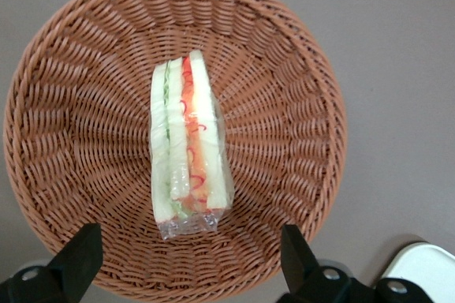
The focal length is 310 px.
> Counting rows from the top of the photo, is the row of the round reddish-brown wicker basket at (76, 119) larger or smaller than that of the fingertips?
smaller
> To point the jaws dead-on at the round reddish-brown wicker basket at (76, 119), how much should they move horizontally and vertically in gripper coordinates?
left by 0.123 meters / up by 0.041 meters
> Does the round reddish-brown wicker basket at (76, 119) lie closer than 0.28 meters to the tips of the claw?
yes
